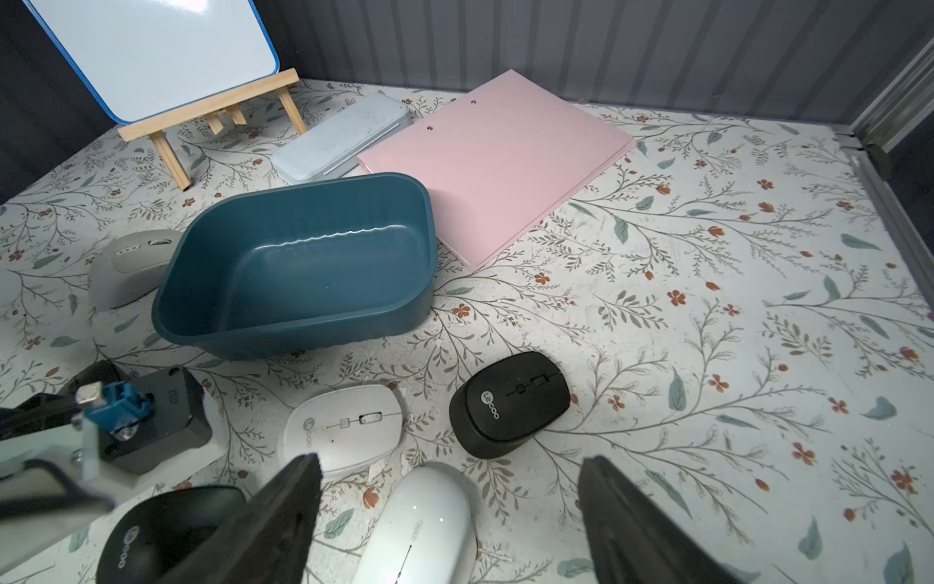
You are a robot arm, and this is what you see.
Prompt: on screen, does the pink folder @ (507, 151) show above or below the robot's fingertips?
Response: above

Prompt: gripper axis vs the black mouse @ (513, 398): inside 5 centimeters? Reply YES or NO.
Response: NO

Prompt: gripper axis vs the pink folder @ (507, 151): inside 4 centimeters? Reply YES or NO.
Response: NO

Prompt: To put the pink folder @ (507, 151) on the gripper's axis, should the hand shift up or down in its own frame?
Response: up

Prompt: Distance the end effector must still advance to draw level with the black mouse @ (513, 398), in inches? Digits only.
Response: 4.9

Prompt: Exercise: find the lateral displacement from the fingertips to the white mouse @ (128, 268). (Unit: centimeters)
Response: left by 34.5

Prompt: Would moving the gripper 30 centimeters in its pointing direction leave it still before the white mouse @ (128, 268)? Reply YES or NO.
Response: NO

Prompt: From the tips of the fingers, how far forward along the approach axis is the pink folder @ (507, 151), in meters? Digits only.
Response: 0.417

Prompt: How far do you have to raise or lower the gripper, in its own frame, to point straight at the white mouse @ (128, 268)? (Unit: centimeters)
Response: down by 5.1

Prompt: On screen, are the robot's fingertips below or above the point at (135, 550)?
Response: above

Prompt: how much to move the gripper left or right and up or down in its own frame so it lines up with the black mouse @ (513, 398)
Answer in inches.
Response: right by 1.8; down by 3.7

